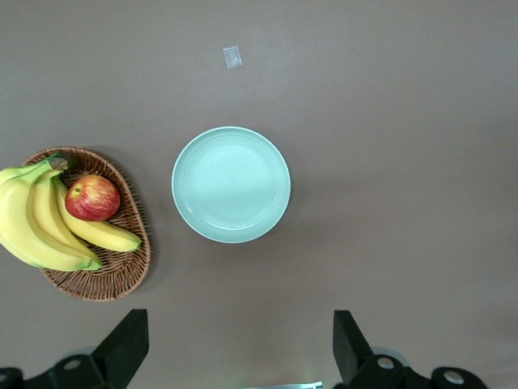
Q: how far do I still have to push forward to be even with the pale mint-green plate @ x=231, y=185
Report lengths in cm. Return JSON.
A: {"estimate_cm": 38.3}
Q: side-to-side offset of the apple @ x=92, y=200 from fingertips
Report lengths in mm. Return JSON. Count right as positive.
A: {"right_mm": -248}
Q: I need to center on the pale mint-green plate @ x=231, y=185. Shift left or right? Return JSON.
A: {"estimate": "left"}
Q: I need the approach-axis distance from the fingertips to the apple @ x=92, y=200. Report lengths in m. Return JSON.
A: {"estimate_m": 0.314}
